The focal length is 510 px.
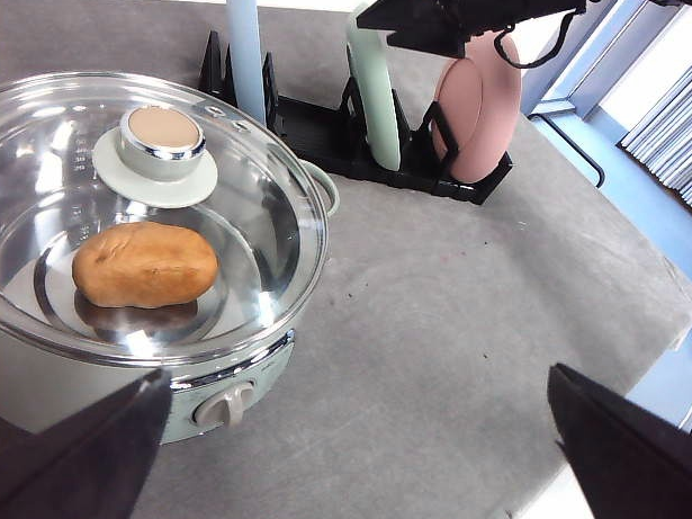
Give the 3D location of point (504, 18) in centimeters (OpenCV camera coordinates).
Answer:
(14.7, -22.4, 47.1)

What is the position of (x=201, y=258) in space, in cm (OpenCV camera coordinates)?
(-10.5, -0.1, 37.6)

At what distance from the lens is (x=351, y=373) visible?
0.483 metres

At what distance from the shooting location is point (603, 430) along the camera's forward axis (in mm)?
96

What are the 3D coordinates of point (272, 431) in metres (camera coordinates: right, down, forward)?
(-0.059, 0.140, 0.419)

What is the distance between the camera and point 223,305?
1.408 feet

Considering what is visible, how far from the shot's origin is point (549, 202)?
847 mm

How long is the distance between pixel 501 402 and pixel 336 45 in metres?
0.661

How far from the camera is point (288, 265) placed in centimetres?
38.4

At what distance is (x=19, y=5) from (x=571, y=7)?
62.3cm

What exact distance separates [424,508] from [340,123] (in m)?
0.500

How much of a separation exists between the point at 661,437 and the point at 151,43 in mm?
737

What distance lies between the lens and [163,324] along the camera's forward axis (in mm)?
391

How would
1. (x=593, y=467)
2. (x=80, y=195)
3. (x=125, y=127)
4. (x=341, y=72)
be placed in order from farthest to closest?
(x=341, y=72), (x=80, y=195), (x=125, y=127), (x=593, y=467)

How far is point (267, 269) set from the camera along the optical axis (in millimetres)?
439

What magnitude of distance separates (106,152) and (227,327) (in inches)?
6.38

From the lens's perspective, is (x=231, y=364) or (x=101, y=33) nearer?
(x=231, y=364)

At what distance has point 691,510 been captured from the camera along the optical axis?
0.073 m

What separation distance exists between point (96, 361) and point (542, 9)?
17.94 inches

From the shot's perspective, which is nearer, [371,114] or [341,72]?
[371,114]

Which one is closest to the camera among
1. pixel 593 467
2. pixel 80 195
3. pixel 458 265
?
pixel 593 467

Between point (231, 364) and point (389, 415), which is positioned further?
point (389, 415)

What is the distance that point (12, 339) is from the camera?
0.259 meters
